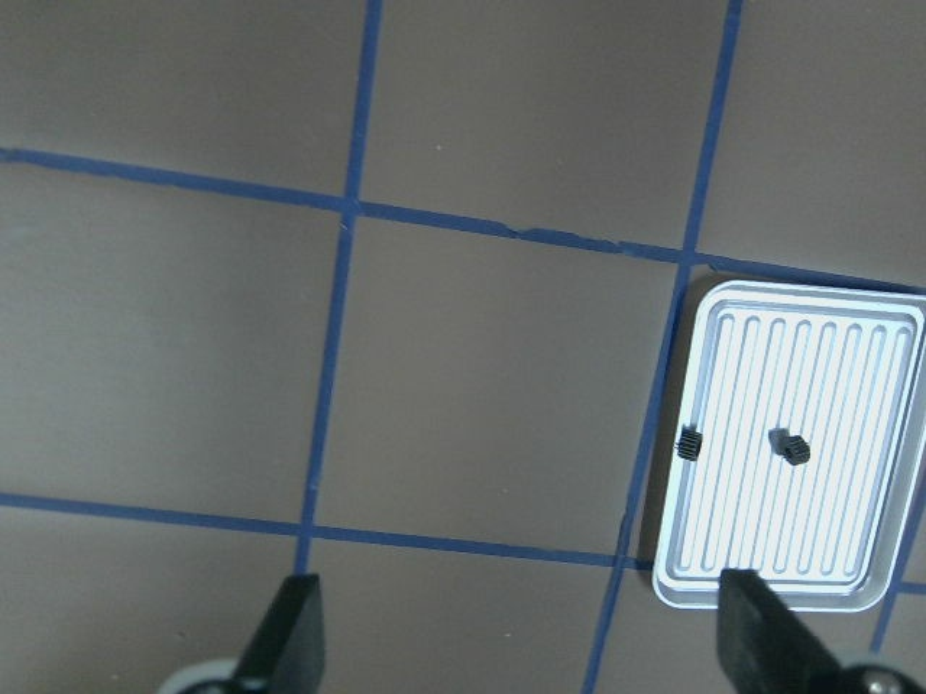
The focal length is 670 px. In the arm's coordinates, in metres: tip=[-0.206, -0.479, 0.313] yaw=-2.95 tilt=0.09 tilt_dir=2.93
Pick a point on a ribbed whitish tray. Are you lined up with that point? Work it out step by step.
Ribbed whitish tray: at (845, 418)
Where the gripper would land: (444, 362)
Offset right in the picture ≈ 0.303 m
Offset up in the picture ≈ -0.055 m
Picture right, in the arm's axes = (cos(yaw), sin(yaw)) = (cos(-2.95), sin(-2.95)) = (-0.982, -0.190)
Picture up, in the arm's axes = (-sin(yaw), cos(yaw)) = (0.190, -0.982)
Move = offset right * picture right + offset up * picture up = 0.303 * (-0.982, -0.190) + (-0.055) * (0.190, -0.982) = (-0.308, -0.004) m
Target = tip + move = (-0.206, -0.479) + (-0.308, -0.004) = (-0.514, -0.483) m
Distance to move = sqrt((-0.308)^2 + (-0.004)^2) = 0.308 m
Lined up (within 0.02 m)? 0.308 >= 0.02, so no
